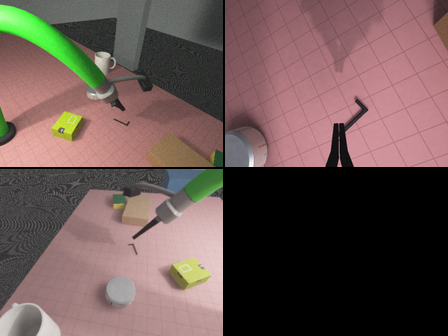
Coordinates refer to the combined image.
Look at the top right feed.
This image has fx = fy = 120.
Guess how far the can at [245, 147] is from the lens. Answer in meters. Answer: Estimated at 0.186 meters.
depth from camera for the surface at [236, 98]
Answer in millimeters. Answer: The surface at [236, 98] sits about 239 millimeters away.
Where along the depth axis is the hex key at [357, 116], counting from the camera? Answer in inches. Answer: Depth: 7.2 inches.
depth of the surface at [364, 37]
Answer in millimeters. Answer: The camera is 192 millimeters from the surface at [364, 37].
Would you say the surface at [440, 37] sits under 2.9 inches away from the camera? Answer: no
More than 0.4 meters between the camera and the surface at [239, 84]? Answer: no
